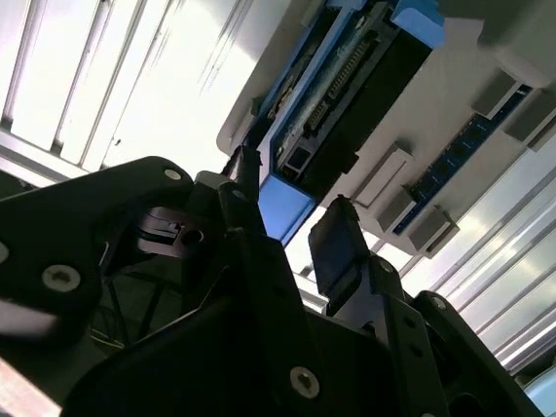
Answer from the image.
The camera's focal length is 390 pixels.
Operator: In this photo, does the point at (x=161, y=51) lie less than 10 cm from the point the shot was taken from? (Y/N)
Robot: N.
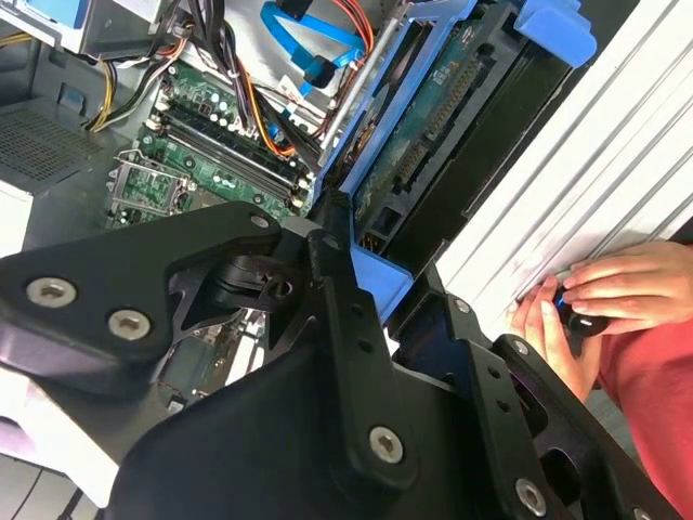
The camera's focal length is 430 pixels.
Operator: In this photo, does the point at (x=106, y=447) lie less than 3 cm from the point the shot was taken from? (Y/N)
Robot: N.
